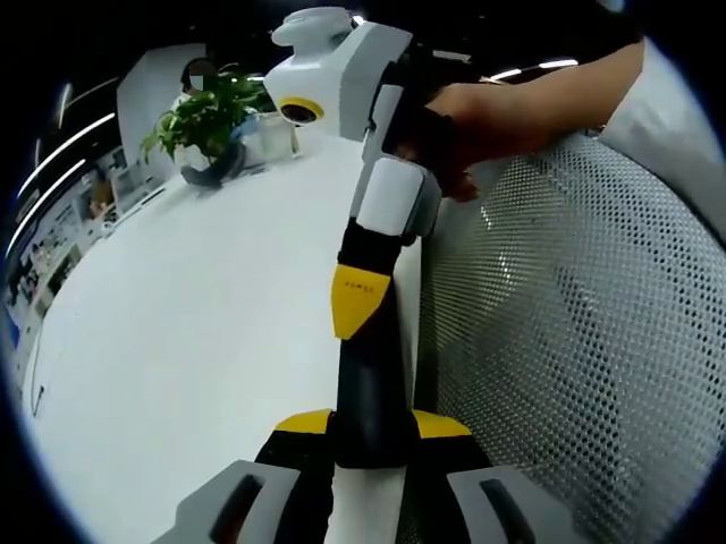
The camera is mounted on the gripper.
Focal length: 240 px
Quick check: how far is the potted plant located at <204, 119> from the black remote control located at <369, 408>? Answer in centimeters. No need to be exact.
Around 68 centimeters, point to point.

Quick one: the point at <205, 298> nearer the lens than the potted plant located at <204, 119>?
yes

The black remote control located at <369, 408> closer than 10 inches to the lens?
yes

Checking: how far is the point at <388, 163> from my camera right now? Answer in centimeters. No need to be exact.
About 8 centimeters from the camera.

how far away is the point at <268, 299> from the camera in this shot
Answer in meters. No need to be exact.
I'd estimate 0.19 meters.

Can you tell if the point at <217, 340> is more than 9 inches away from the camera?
no

